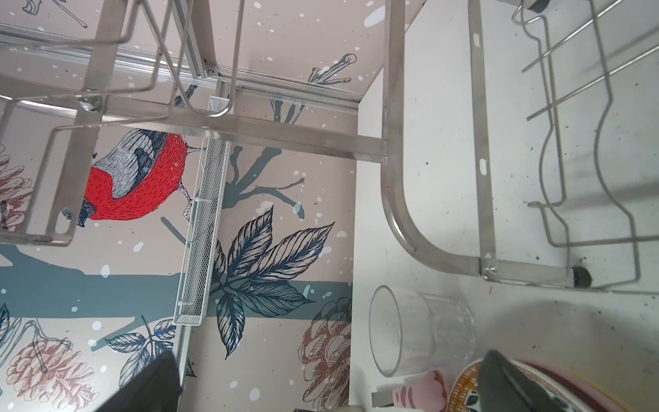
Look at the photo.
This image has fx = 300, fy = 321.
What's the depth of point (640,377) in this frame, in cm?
18.3 cm.
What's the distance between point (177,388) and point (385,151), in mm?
160 mm.
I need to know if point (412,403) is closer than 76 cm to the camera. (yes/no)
Yes.
